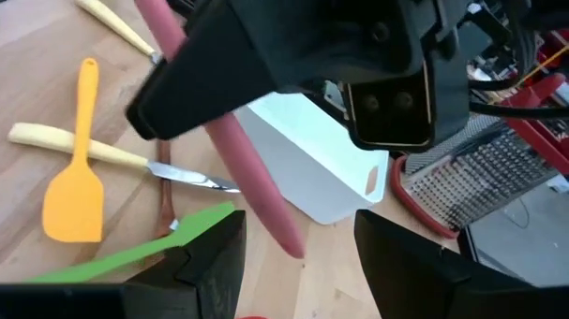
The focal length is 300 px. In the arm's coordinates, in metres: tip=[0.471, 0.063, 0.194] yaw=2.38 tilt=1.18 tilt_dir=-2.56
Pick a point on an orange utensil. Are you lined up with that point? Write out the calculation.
Orange utensil: pixel (72, 210)
Going straight down, the gripper lands at: (291, 229)
Gap right in the image: about -0.095 m
Gap up in the image: about 0.072 m
Image right, in the arm's axes = (cos(yaw), sin(yaw)) = (cos(2.38), sin(2.38)) = (-0.724, 0.690)
Image up, in the arm's axes = (-sin(yaw), cos(yaw)) = (-0.690, -0.724)
Move = gap right * image right + gap up * image up = -0.095 * (-0.724, 0.690) + 0.072 * (-0.690, -0.724) = (0.019, -0.118) m
Target = tip + move = (0.471, 0.063) + (0.019, -0.118) = (0.490, -0.055) m
Distance to move = sqrt(0.019^2 + (-0.118)^2) = 0.120 m
Lined up (within 0.02 m)? 0.120 >= 0.02, so no
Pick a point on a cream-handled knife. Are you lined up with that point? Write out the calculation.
Cream-handled knife: pixel (37, 135)
Going straight down, the gripper lands at: (291, 229)
Gap right in the image: about -0.148 m
Gap up in the image: about 0.135 m
Image right, in the arm's axes = (cos(yaw), sin(yaw)) = (cos(2.38), sin(2.38)) = (-0.724, 0.690)
Image up, in the arm's axes = (-sin(yaw), cos(yaw)) = (-0.690, -0.724)
Move = gap right * image right + gap up * image up = -0.148 * (-0.724, 0.690) + 0.135 * (-0.690, -0.724) = (0.014, -0.200) m
Target = tip + move = (0.471, 0.063) + (0.014, -0.200) = (0.485, -0.137) m
Distance to move = sqrt(0.014^2 + (-0.200)^2) = 0.200 m
Lined up (within 0.02 m)? 0.200 >= 0.02, so no
